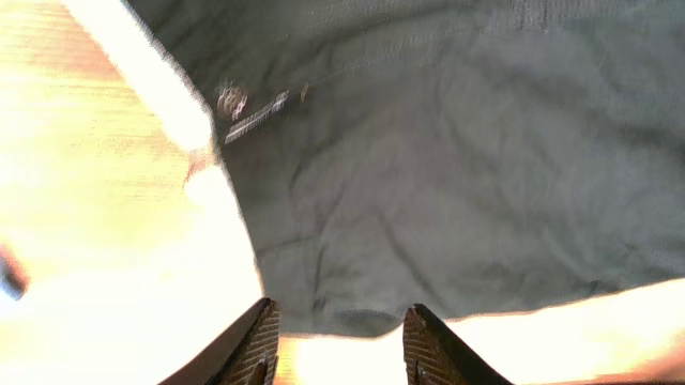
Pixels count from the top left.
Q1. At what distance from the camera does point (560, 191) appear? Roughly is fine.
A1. The camera is 28 cm from point (560, 191).

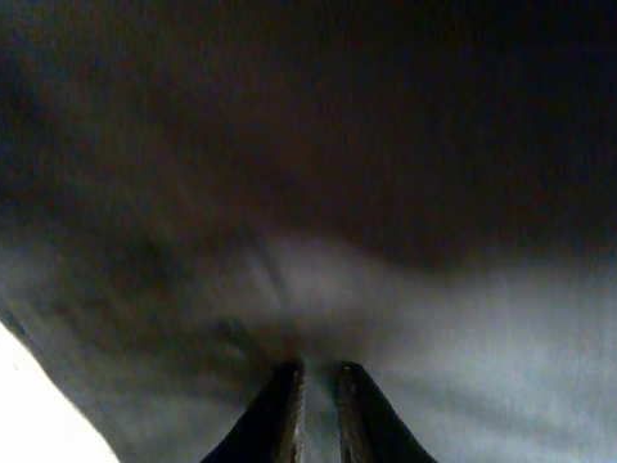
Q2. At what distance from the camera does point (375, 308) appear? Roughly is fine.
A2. The camera is 9 cm from point (375, 308).

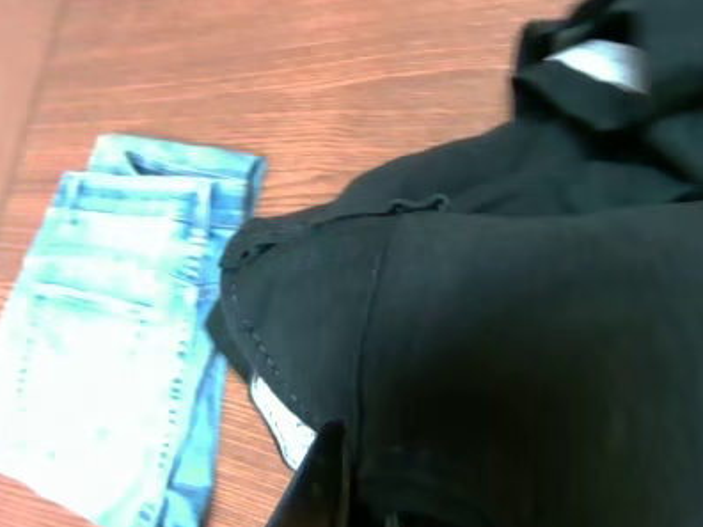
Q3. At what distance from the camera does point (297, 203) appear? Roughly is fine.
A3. The camera is 48 cm from point (297, 203).

